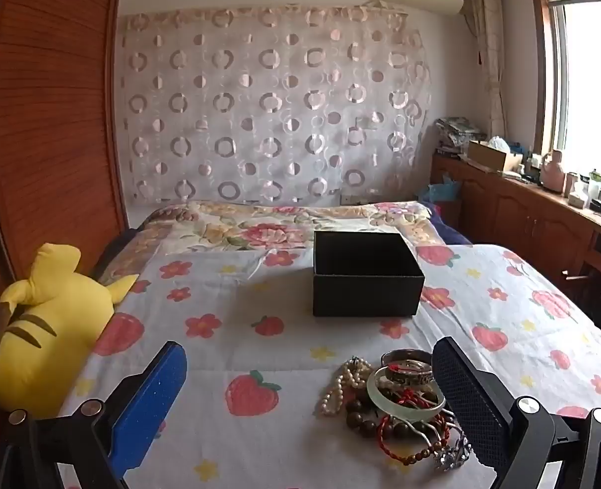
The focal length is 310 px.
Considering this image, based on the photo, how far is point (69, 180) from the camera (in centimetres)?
80.1

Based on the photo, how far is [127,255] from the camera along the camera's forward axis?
3.199 feet

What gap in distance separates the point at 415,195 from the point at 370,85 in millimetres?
924

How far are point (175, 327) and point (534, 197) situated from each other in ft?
5.53

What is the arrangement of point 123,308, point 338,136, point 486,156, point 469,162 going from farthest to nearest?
point 338,136
point 469,162
point 486,156
point 123,308

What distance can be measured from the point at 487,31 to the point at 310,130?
1593mm

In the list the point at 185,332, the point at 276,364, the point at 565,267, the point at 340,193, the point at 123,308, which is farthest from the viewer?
the point at 340,193

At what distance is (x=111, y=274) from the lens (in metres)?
0.85

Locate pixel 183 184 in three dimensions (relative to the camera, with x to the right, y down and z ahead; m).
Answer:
(-0.865, -0.449, 2.114)

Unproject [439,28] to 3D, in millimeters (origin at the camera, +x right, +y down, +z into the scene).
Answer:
(1078, -1733, 1788)

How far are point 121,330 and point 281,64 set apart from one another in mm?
2042

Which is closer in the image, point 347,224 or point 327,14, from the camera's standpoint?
point 347,224

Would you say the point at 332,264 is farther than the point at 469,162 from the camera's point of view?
No

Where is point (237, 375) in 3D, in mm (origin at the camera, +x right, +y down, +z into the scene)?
(-61, 125, 270)

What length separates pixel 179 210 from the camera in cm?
135.4

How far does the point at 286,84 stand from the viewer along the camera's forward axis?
1.92m

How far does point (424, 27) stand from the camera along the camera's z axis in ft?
5.86

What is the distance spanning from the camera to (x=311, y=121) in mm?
2048

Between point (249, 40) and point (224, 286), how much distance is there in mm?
2000

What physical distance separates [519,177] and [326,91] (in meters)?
1.41

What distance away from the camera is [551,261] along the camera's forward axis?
1135mm

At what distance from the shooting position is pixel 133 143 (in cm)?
192.6

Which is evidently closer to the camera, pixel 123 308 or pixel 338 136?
pixel 123 308
